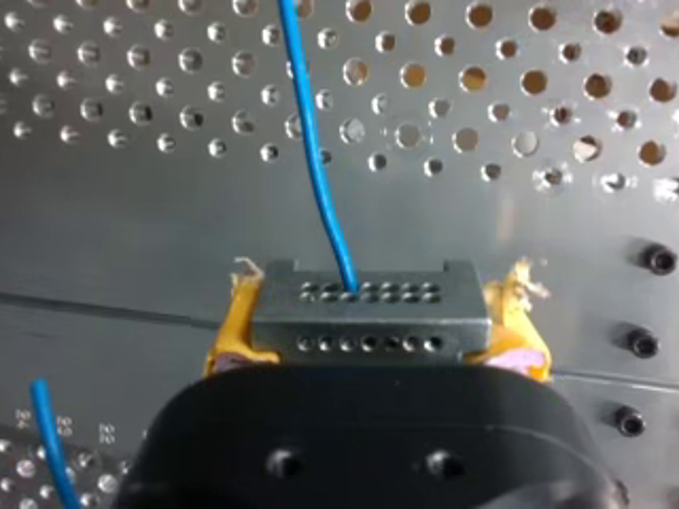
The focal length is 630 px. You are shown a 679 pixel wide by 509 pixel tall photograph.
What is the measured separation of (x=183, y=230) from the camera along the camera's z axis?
248 mm

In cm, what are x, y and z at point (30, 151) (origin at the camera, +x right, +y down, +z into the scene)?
(-12.0, -4.0, 25.4)

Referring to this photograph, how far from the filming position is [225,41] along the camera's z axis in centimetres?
22.7

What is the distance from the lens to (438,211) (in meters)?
0.22

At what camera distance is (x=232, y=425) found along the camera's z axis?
3.10 inches

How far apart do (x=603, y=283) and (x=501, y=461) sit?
0.538ft

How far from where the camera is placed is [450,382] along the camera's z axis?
8.4 centimetres

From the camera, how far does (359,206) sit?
0.23 metres

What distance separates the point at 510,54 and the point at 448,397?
0.16 metres

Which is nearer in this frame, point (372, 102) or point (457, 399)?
point (457, 399)

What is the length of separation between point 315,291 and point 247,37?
13.4cm

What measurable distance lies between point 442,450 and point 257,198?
6.92 inches

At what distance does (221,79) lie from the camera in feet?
0.76

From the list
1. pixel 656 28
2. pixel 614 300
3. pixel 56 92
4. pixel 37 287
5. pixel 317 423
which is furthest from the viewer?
pixel 37 287

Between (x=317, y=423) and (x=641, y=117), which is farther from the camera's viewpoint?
(x=641, y=117)

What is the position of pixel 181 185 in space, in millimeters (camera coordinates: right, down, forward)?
(-60, -26, 244)

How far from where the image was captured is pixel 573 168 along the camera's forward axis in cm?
21.1

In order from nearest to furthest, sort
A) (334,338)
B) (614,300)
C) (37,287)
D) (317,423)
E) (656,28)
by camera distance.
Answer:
(317,423) < (334,338) < (656,28) < (614,300) < (37,287)

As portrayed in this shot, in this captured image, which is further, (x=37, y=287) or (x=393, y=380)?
(x=37, y=287)

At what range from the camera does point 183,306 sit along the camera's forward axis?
25.6 cm

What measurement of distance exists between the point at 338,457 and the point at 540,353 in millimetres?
58

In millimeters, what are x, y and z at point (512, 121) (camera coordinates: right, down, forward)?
(58, -45, 212)

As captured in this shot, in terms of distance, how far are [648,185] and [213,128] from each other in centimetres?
15.3
